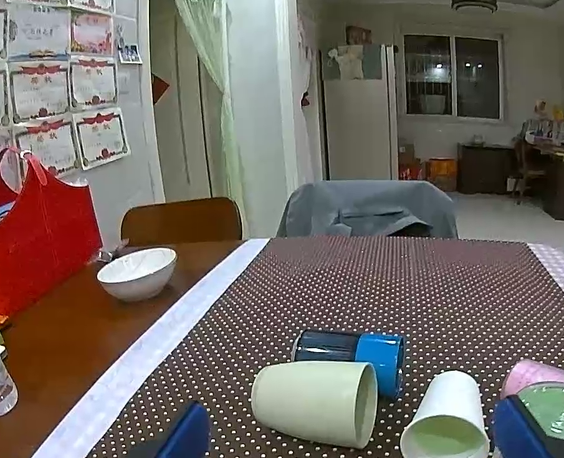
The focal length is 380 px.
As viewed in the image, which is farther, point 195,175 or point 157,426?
point 195,175

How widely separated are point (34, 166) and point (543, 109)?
532.8 cm

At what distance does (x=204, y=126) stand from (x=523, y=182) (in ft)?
11.387

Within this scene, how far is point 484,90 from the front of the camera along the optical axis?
169.29 inches

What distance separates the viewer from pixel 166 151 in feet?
8.085

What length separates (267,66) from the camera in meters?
2.357

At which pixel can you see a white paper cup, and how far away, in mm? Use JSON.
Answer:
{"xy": [450, 429], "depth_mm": 264}

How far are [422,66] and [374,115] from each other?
1513mm

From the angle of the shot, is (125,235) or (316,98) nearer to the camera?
(125,235)

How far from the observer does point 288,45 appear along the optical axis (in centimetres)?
230.9

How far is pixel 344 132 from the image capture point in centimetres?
386.8

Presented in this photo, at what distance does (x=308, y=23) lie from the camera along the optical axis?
122.72 inches

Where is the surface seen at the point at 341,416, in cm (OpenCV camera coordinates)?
(4.5, 14.8, 27.5)

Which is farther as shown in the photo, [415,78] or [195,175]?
[415,78]

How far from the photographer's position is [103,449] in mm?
327

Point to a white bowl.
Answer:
(138, 272)

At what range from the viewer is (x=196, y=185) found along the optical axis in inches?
100.45

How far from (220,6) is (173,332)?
89.98 inches

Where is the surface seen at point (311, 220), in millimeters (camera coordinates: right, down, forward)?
(85, -24, 1124)

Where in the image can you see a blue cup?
(353,357)

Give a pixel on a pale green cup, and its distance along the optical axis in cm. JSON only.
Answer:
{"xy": [316, 404], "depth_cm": 28.9}
